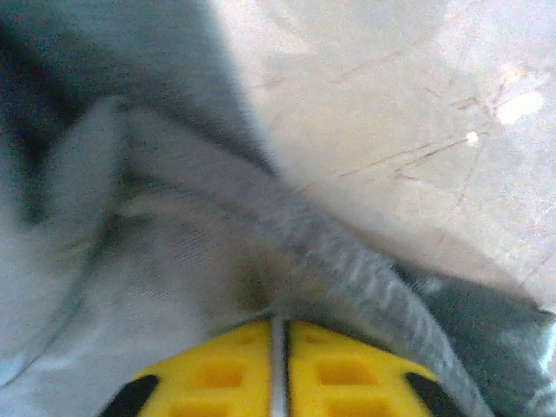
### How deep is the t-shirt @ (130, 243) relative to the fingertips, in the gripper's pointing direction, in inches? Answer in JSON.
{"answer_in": 0.3}

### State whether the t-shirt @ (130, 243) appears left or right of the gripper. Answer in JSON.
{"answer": "left"}

